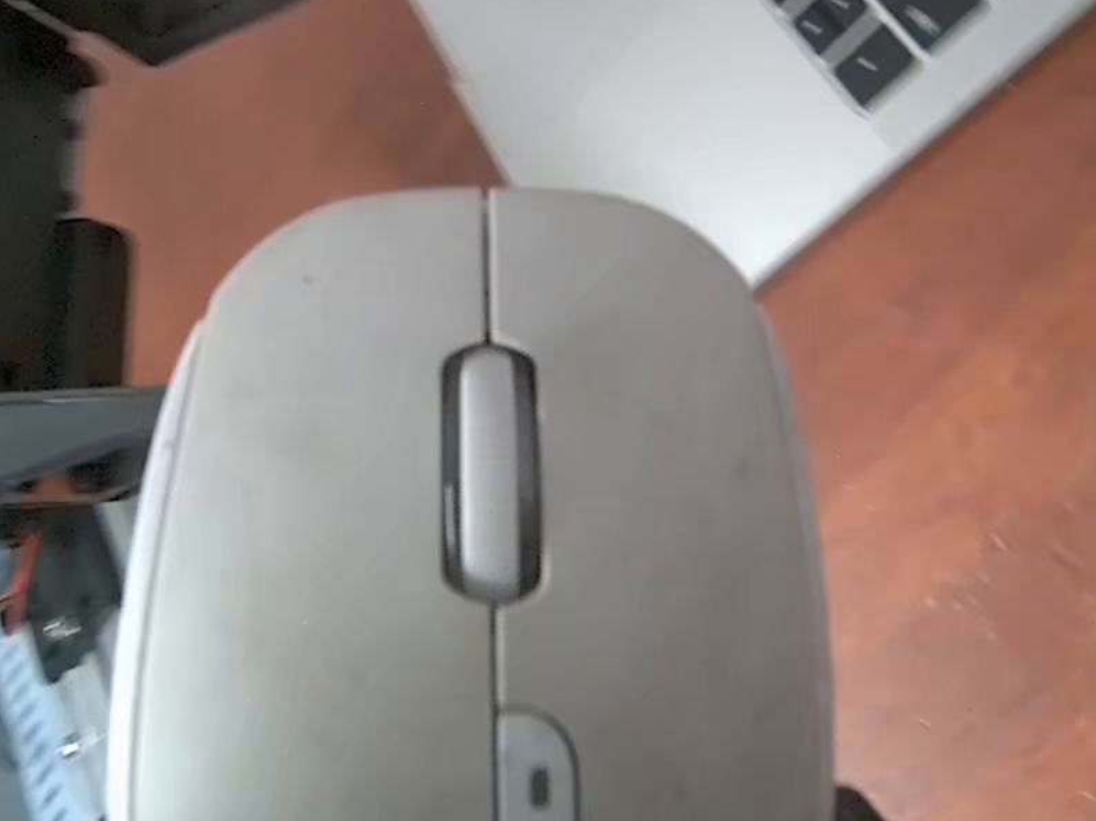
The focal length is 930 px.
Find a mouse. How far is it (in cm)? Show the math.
Location: (471, 737)
Endpoints: (115, 678), (830, 678)
Span in the image = 830 - 115 = 715 px
True span ≈ 5.7 cm
Depth = focal length · true span / span in the image = 930 · 5.7 / 715 = 7.4 cm
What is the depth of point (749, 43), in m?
0.26
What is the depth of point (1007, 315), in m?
0.22
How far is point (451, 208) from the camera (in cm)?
8.6
